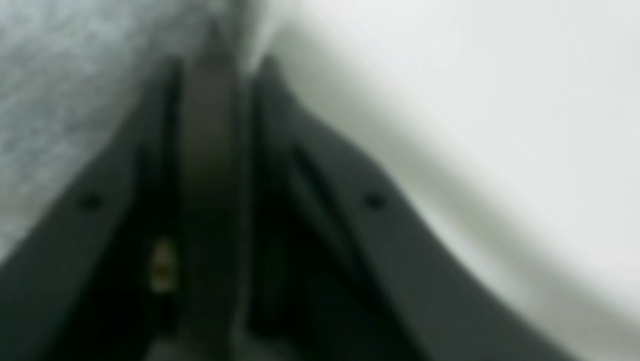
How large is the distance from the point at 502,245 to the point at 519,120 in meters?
0.02

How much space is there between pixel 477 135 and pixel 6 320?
0.08 meters

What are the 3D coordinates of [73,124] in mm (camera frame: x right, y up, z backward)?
(-46, 11, -119)

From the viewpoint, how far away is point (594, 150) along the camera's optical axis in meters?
0.11

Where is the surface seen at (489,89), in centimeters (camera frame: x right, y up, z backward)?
(2.7, 1.5, -11.2)

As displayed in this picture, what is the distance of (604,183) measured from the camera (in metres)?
0.11

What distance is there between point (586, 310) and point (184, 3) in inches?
3.32

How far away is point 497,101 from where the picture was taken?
112 mm

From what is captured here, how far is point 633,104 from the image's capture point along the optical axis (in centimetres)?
10.8

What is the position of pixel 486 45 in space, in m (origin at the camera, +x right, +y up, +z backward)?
(0.027, 0.022, -0.112)

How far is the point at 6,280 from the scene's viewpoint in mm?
67

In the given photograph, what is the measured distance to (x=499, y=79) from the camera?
11.2cm

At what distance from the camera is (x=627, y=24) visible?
4.26 inches

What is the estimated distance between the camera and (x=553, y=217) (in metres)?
0.11

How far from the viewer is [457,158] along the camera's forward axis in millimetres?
114

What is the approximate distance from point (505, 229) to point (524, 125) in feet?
0.06
